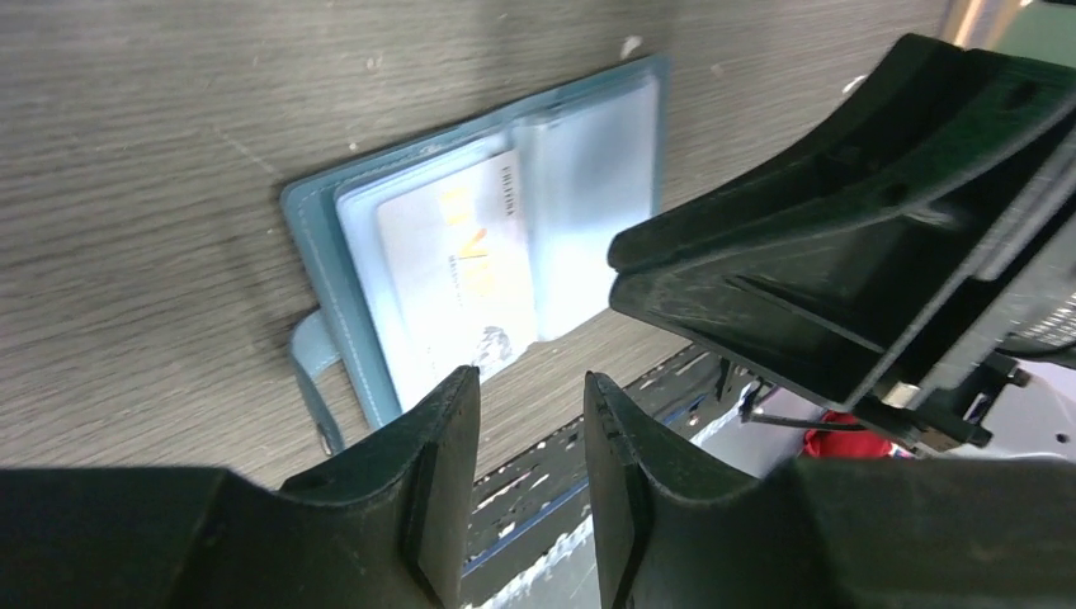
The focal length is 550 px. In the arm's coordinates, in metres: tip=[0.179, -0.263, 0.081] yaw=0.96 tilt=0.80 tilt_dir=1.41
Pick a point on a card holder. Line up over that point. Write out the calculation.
Card holder: at (453, 231)
Spot straight below the gripper: (423, 301)
Offset right in the picture ≈ 0.013 m
Offset up in the picture ≈ 0.021 m
Picture right, in the arm's axes = (cos(yaw), sin(yaw)) = (cos(0.96), sin(0.96)) = (0.574, 0.819)
Picture up, in the arm's axes = (-sin(yaw), cos(yaw)) = (-0.819, 0.574)
Move = offset right * picture right + offset up * picture up = 0.013 * (0.574, 0.819) + 0.021 * (-0.819, 0.574) = (-0.010, 0.023) m
Target = tip + move = (0.179, -0.263) + (-0.010, 0.023) = (0.169, -0.240) m
Length of the move = sqrt((-0.010)^2 + 0.023^2) = 0.025 m
Lined up to begin with (within 0.02 m)? 0.025 >= 0.02, so no
